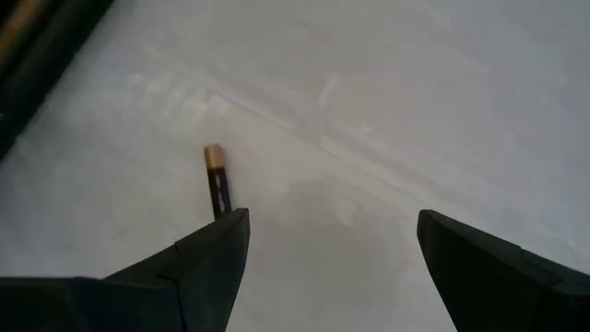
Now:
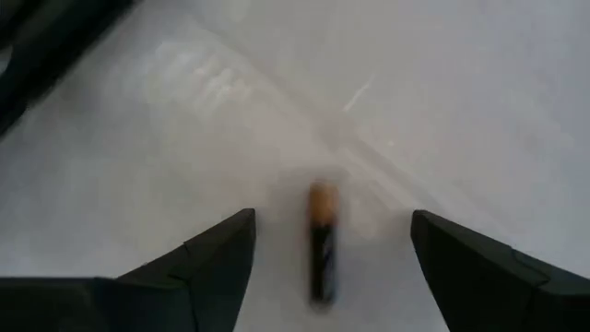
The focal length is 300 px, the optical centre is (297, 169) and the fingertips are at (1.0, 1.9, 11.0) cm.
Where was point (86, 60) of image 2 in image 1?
[52, 101]
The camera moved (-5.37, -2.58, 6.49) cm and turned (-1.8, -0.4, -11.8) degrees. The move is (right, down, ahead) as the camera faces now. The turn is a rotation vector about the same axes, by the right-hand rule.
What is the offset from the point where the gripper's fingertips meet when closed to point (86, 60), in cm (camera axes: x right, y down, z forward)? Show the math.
Match in image 1: (52, 101)
Lens distortion: too large to triangulate
Depth ≈ 12.7 cm
Right of the camera ≈ -9.1 cm
Down from the camera ≈ -4.7 cm
From the fingertips = (right, down, depth) − fingertips = (-9.1, -4.7, 12.7) − (1.0, 1.9, 11.0) = (-10.1, -6.6, 1.7) cm
Would closing now pinch that exact spot? no
